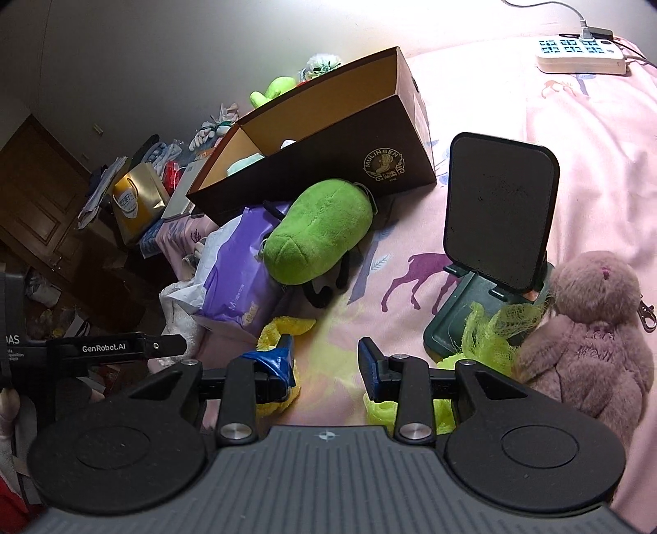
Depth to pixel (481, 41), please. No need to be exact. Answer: 18 in.
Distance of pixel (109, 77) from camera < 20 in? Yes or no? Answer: No.
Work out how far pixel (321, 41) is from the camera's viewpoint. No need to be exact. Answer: 24 in.
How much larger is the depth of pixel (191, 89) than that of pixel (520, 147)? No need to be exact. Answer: 29 in.
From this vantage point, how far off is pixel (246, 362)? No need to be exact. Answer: 4 in.
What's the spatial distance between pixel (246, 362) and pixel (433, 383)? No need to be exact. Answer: 2 in.
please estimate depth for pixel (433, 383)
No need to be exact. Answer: 3 in.
